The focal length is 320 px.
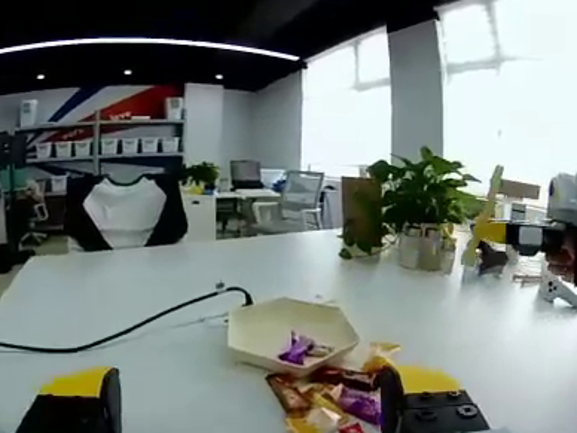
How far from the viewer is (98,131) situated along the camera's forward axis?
4.033m

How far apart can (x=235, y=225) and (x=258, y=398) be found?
377.0 cm

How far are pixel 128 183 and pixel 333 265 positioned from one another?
80.7cm

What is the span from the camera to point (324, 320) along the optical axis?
1.711 feet

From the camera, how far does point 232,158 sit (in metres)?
5.276

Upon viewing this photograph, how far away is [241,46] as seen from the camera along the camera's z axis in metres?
3.405

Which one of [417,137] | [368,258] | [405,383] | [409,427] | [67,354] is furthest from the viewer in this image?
[417,137]

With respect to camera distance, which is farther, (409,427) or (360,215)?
(360,215)

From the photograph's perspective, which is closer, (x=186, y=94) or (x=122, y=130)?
(x=122, y=130)

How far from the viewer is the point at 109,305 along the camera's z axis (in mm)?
538

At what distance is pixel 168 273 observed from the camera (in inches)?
29.91

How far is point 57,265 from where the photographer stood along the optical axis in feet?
2.399

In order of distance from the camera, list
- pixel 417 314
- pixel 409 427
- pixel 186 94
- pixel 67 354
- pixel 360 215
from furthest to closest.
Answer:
pixel 186 94 > pixel 360 215 > pixel 417 314 > pixel 67 354 > pixel 409 427

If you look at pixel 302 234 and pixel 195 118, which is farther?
pixel 195 118

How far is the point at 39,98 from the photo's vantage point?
359.3cm

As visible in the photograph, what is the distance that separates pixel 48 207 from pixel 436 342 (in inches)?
196.08

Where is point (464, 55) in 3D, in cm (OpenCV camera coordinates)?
(156.3, -138.9, 214.0)

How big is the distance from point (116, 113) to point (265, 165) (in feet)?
8.714

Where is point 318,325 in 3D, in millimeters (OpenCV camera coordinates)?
(55, 186, 516)

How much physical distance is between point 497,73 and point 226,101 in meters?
4.342

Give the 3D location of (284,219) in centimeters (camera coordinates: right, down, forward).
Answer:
(-3.5, 2.8, 298.6)

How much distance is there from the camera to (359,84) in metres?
3.339

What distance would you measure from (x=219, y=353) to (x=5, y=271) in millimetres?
3390
